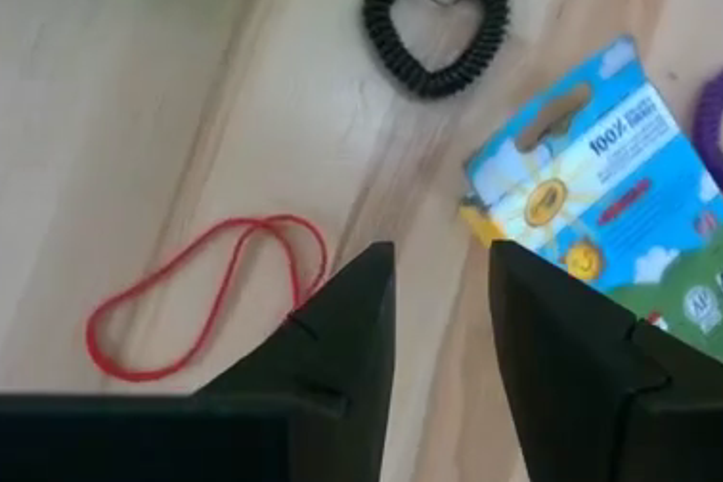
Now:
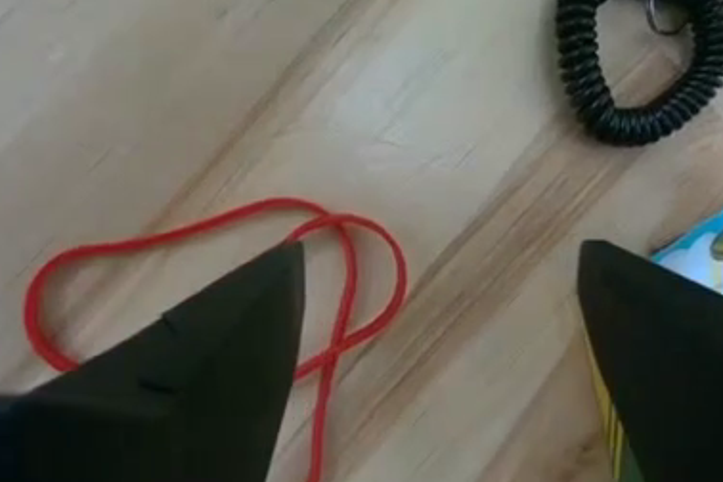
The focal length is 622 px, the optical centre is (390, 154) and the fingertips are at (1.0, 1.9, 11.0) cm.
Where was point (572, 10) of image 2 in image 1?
[372, 19]
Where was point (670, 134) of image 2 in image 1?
[482, 73]
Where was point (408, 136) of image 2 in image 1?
[294, 146]
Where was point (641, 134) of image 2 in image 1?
[456, 83]
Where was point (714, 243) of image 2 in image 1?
[516, 143]
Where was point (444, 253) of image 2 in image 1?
[350, 217]
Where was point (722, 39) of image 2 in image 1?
out of view
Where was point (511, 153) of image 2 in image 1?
[373, 130]
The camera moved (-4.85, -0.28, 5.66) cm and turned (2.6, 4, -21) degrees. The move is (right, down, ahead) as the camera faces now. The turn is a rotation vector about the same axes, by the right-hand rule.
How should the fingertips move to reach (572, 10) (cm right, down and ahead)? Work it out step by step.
In image 1: (372, 19)
Lens distortion: small
With the camera's turn undone = (372, 19) rotated by (-2.6, -4, 21) degrees = (374, 42)
Parallax in x = 374 - 572 = -198 px
Pixels from centre = 374 - 390 = -16 px
Depth = (focal length * move right - pixels from centre * move ahead) / parallax = (622 * (-4.85) - (-16) * 5.66) / (-198) = (-3016.7 - (-90.56)) / (-198) = -2926.14 / (-198) = 14.8 cm
Right of the camera = (x - centre x) * depth / focal length = (572 - 390) * 14.8 / 622 = 4.3 cm
Down from the camera = (y - centre y) * depth / focal length = (10 - 154) * 14.8 / 622 = -3.4 cm
Offset = (right, down, depth) - fingertips = (4.3, -3.4, 14.8) - (1.0, 1.9, 11.0) = (3.3, -5.3, 3.8) cm
If I closed now, would that point be between the fingertips? no
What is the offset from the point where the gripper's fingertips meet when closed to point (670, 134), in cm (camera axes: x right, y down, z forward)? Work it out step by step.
In image 1: (482, 73)
Lens distortion: small
With the camera's turn undone = (482, 73) rotated by (-2.6, -4, 21) degrees = (456, 132)
Parallax in x = 456 - 670 = -214 px
Pixels from centre = 456 - 390 = 66 px
Depth = (focal length * move right - pixels from centre * move ahead) / parallax = (622 * (-4.85) - 66 * 5.66) / (-214) = (-3016.7 - 373.56) / (-214) = -3390.26 / (-214) = 15.8 cm
Right of the camera = (x - centre x) * depth / focal length = (670 - 390) * 15.8 / 622 = 7.1 cm
Down from the camera = (y - centre y) * depth / focal length = (134 - 154) * 15.8 / 622 = -0.5 cm
Offset = (right, down, depth) - fingertips = (7.1, -0.5, 15.8) - (1.0, 1.9, 11.0) = (6.1, -2.4, 4.8) cm
If I closed now, would that point be between the fingertips? no
